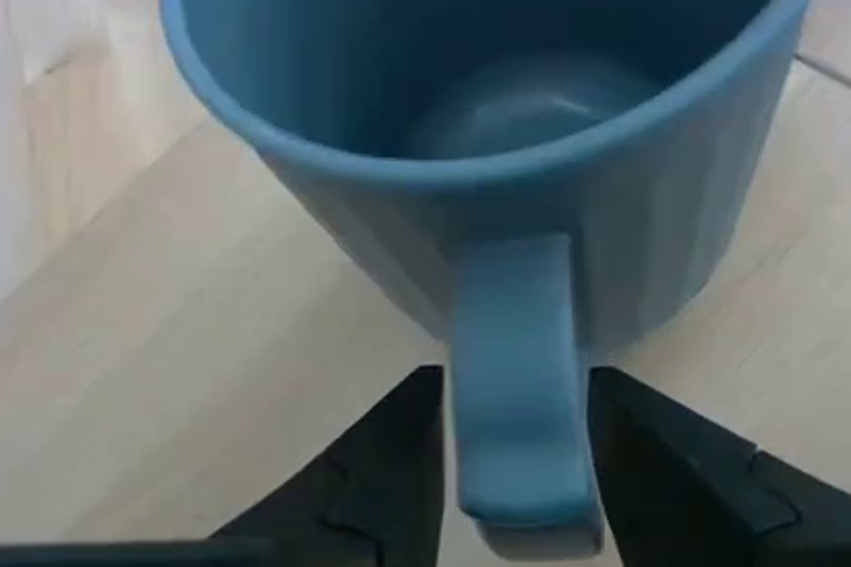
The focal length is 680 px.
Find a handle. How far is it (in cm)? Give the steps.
Position in the image: (529, 499)
Edge pixels: (453, 408), (585, 393)
Size in the image = sqrt((585 - 453)^2 + (408 - 393)^2) = 133 px
Physical size ≈ 1.4 cm
Depth = focal length * physical size / size in the image = 680 * 1.4 / 133 = 7.2 cm
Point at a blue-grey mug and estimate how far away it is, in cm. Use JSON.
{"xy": [493, 73], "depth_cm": 14.7}
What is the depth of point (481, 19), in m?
0.137
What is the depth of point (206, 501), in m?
0.157
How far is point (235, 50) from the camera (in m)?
0.094
